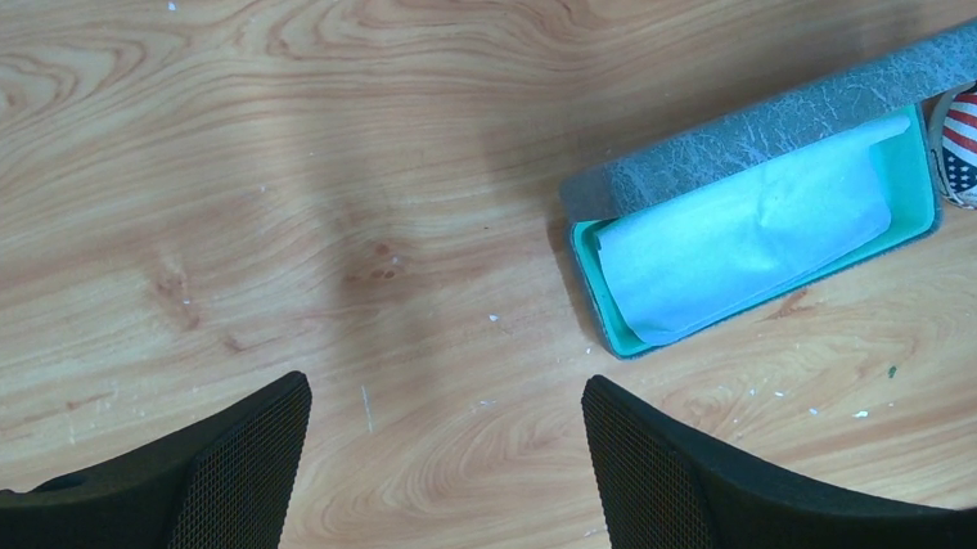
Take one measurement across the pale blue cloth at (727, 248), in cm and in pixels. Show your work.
Actual size ≈ 13.5 cm
Edge pixels: (611, 294), (881, 188)
Size in pixels = √((881 - 611)² + (294 - 188)²) = 290 px
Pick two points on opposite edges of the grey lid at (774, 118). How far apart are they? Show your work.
Actual size ≈ 1.6 cm
Edge pixels: (767, 100), (787, 152)
Size in pixels = √((787 - 767)² + (152 - 100)²) = 56 px
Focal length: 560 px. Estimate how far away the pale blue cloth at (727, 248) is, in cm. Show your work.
Distance from the camera = focal length · actual size / size in pixels = 560 · 13.5 / 290 = 26.1 cm
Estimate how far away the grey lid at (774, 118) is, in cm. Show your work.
Distance from the camera = focal length · actual size / size in pixels = 560 · 1.6 / 56 = 16.0 cm
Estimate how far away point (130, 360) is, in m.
0.242
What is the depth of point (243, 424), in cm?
10.3
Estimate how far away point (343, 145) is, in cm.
23.5
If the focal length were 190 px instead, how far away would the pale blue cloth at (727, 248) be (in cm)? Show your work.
Distance from the camera = focal length · actual size / size in pixels = 190 · 13.5 / 290 = 8.8 cm
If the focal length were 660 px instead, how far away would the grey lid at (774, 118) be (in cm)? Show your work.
Distance from the camera = focal length · actual size / size in pixels = 660 · 1.6 / 56 = 18.9 cm
